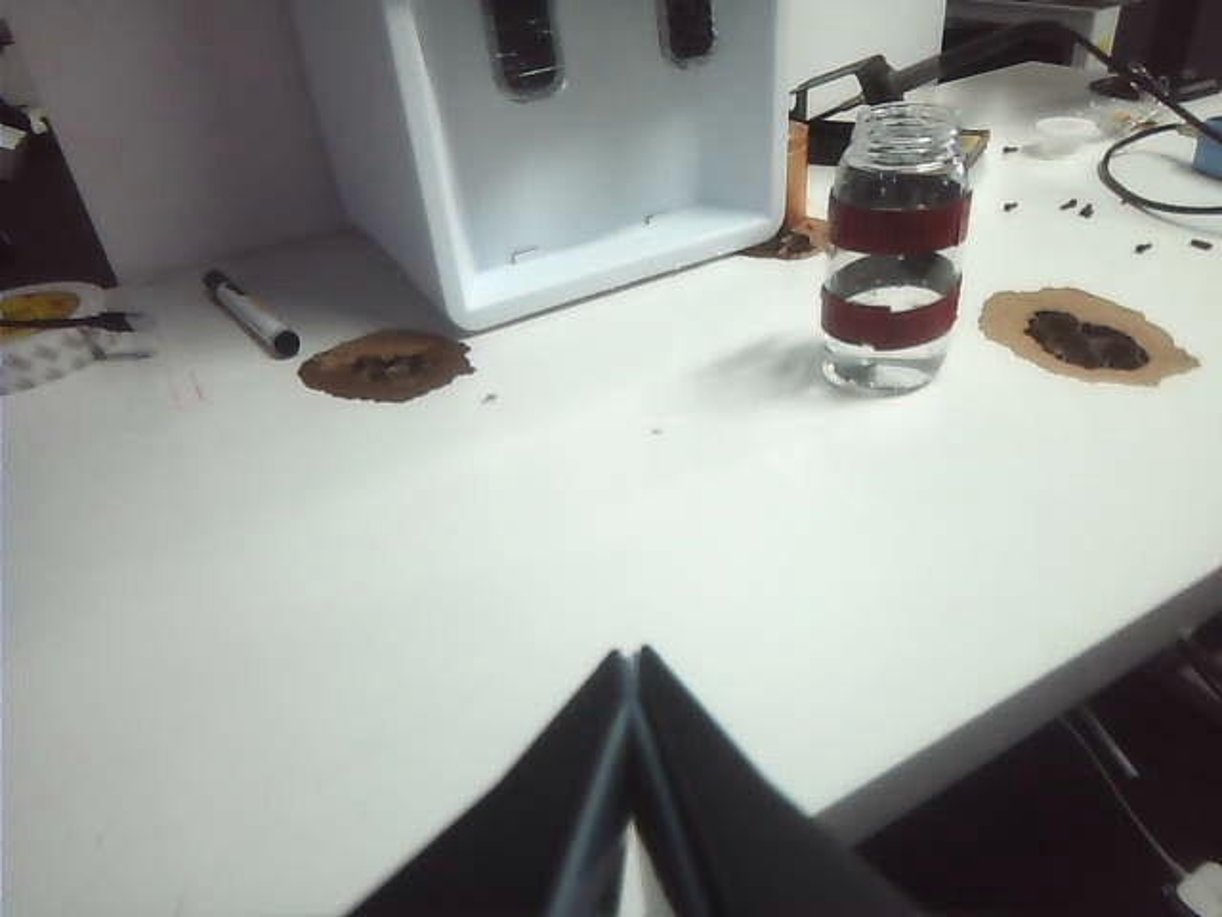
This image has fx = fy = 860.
I'd like to know the width of the bottle at (902, 195). [inches] Just the number. 2.3
How long does the bottle at (902, 195) measure from end to end? [inches] Just the number. 5.2
What's the z-distance of the bottle at (902, 195) from the camera? [inches] Just the number. 15.0
